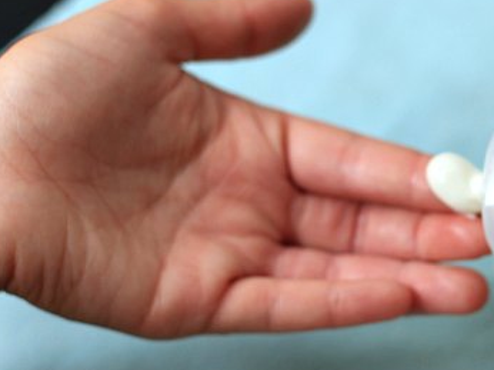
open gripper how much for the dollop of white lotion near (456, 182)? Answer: approx. 13 mm
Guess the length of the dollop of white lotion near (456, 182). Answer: approx. 19 mm
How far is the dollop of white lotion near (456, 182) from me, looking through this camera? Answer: approx. 370 mm
